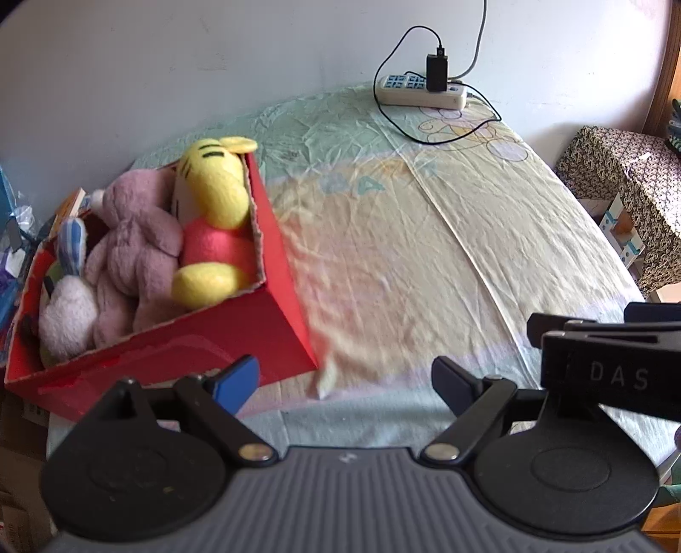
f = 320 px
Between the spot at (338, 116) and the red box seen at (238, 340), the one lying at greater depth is the spot at (338, 116).
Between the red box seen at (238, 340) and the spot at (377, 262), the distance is 17 cm.
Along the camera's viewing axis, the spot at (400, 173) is 40 cm out.
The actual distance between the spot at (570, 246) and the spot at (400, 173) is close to 23 cm.
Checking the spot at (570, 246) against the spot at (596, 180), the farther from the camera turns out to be the spot at (596, 180).
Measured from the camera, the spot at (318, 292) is 31 cm away.
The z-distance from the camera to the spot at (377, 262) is 32 cm.
